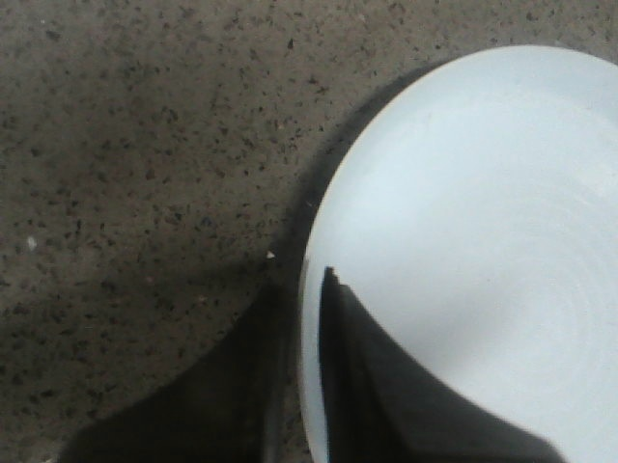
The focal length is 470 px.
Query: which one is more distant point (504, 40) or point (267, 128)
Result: Point (504, 40).
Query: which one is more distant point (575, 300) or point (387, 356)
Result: Point (575, 300).
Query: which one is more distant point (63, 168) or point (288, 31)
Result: Point (288, 31).
